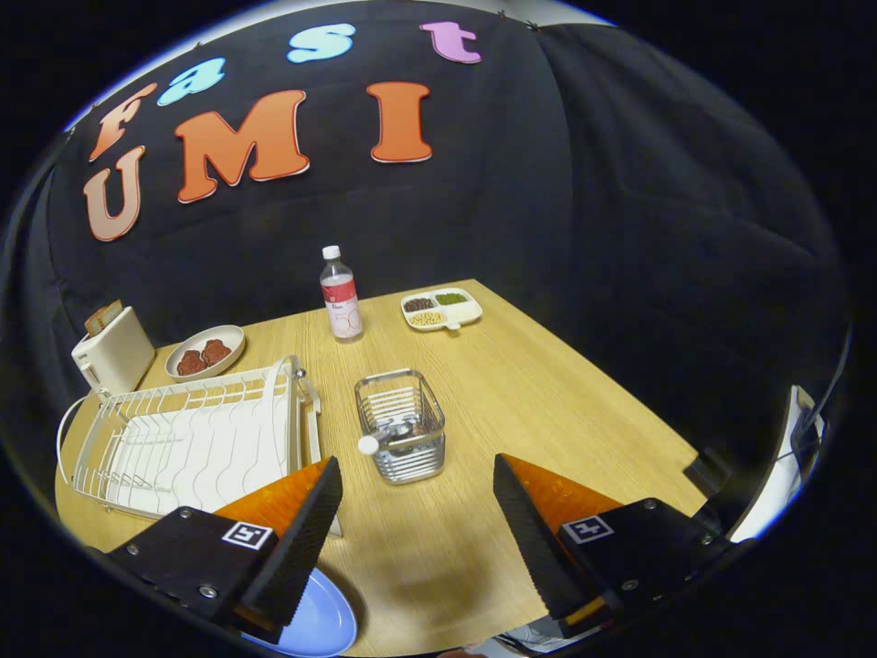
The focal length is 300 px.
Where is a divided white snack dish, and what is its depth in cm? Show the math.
Pixel: (442, 309)
Edges: (403, 314), (479, 306)
Apparent size = √((479 - 403)² + (314 - 306)²) = 76 px
Actual size ≈ 15.3 cm
Distance from the camera = focal length · actual size / apparent size = 300 · 15.3 / 76 = 60.4 cm
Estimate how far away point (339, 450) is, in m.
0.330
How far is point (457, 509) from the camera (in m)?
0.251
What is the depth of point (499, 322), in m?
0.557
